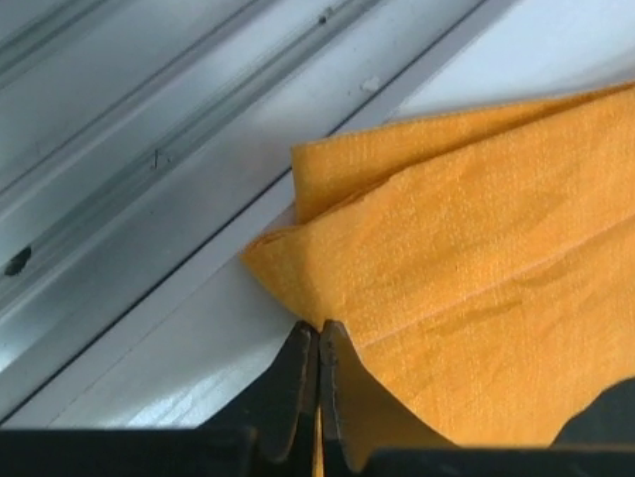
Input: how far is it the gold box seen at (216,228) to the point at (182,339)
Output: I can't spot any gold box.
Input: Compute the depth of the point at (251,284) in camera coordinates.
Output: Approximately 14.2 cm.
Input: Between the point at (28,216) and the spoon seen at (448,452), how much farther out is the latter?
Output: The camera can't see the spoon from here.
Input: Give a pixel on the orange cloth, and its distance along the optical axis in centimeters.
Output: (534,240), 18.0 cm
